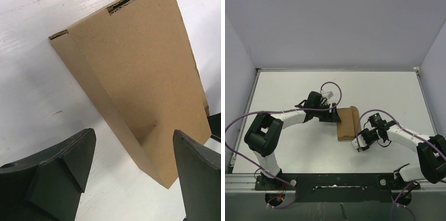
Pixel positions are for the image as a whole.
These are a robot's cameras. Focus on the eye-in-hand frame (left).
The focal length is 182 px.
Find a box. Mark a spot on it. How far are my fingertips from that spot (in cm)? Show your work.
Where the fingertips would meet: pixel (132, 131), depth ~ 15.0 cm
Box: pixel (141, 74), depth ~ 14.1 cm
Forward = object depth - fingertip depth = 14.1 - 15.0 = -0.9 cm
Right of the fingertips ~ 0.8 cm
Down from the fingertips ~ -4.5 cm
Distance = sqrt(forward**2 + right**2 + down**2) = sqrt((-0.9)**2 + 0.8**2 + (-4.5)**2) = 4.7 cm
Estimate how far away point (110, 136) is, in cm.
19.7
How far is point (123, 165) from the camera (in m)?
0.216
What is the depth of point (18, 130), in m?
0.144
